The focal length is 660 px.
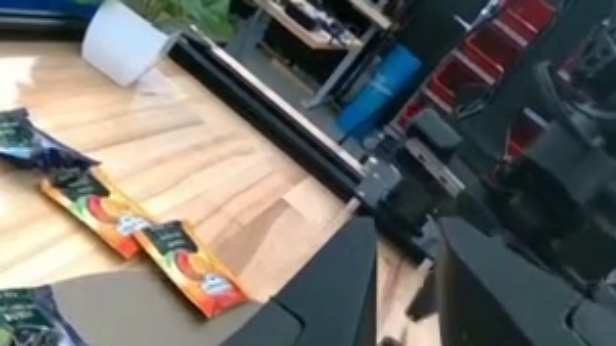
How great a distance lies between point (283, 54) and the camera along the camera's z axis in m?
4.430

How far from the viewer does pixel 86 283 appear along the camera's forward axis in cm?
38.1

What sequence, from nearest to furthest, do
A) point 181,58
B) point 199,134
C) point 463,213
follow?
point 463,213 → point 199,134 → point 181,58

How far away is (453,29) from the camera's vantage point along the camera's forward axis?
4.480m

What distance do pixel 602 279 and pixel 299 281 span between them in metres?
0.346

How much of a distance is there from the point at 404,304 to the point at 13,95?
39.1 cm

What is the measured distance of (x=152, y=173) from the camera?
53.6 cm

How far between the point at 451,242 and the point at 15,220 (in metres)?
0.346

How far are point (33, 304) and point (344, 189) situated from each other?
48.0 cm

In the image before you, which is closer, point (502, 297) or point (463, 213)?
point (502, 297)

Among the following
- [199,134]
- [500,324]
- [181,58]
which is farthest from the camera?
[181,58]

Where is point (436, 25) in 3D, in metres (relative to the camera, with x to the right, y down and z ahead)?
(0.899, -1.022, 4.505)

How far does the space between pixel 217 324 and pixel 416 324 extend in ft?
0.862

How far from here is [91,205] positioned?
0.438 m

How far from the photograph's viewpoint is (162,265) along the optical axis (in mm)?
429

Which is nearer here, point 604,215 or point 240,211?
point 604,215

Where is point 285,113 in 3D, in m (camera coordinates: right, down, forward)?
(-0.027, -0.075, 0.837)

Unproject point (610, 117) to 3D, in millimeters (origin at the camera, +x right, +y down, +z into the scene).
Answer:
(183, -33, 387)

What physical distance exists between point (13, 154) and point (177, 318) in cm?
14.7

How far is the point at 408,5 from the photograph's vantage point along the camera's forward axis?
453.2 centimetres

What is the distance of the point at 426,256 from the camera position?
755mm

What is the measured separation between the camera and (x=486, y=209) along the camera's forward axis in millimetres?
390

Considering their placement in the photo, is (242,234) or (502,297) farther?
(242,234)
